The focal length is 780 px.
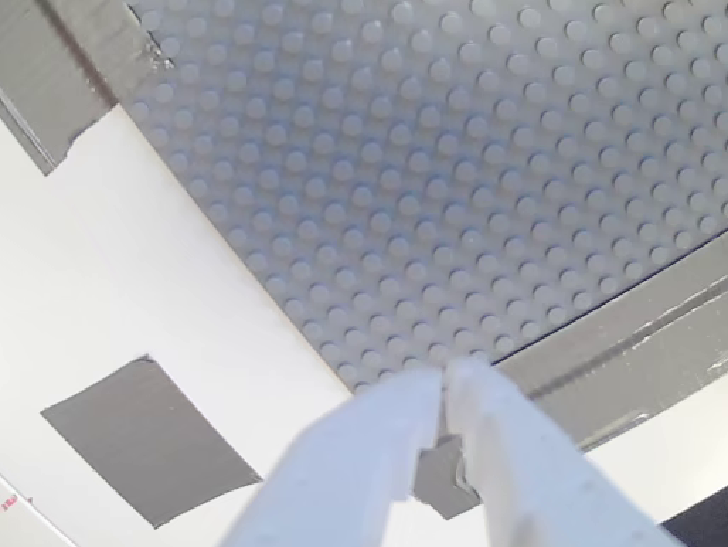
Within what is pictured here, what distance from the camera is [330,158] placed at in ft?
0.612

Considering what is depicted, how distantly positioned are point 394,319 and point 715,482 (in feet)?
0.443

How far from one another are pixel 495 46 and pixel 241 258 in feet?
0.275

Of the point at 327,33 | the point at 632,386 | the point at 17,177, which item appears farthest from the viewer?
the point at 632,386

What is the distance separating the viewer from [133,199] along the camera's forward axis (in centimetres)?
19.4

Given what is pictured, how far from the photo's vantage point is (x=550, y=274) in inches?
7.88

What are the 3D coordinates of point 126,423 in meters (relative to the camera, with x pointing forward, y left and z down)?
(0.231, 0.075, 0.048)

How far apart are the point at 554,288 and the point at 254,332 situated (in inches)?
3.24

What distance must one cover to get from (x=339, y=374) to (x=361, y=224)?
4.7 centimetres

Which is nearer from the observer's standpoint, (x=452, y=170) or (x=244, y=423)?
(x=452, y=170)

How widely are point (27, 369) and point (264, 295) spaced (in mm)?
86

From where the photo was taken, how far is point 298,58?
17.5 cm

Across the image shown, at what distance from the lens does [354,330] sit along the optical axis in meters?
0.209

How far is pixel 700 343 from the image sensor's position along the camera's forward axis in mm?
209

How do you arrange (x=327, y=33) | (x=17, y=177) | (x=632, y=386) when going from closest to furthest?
(x=327, y=33) < (x=17, y=177) < (x=632, y=386)

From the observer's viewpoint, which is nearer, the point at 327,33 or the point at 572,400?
the point at 327,33

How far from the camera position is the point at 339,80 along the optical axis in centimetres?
17.7

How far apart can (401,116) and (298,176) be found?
1.15 inches

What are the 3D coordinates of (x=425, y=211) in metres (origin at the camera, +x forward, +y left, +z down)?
(0.193, -0.015, -0.015)

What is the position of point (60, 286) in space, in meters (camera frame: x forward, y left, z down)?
(0.208, 0.088, 0.005)

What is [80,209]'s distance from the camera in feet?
0.643

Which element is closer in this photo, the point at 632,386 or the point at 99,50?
the point at 99,50

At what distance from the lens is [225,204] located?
193 millimetres
